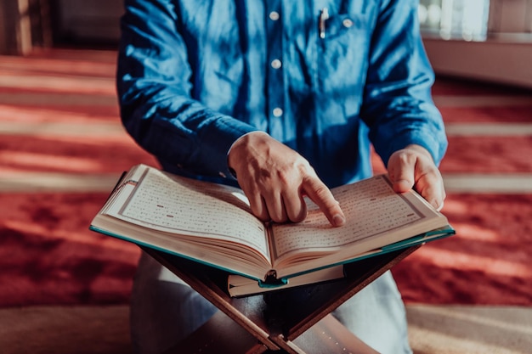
need distance the point at (327, 36) to the open book located at (253, 238) about 0.44m
need distance the point at (384, 300) to the point at (131, 50) about 0.46m
If I'm looking through this camera, how far away is the open book located at (253, 238)? about 0.92m
How much distance separates the camera from the point at (191, 8)? about 1.25m
the point at (384, 300) further than 0.7m from cam
Yes or no? yes
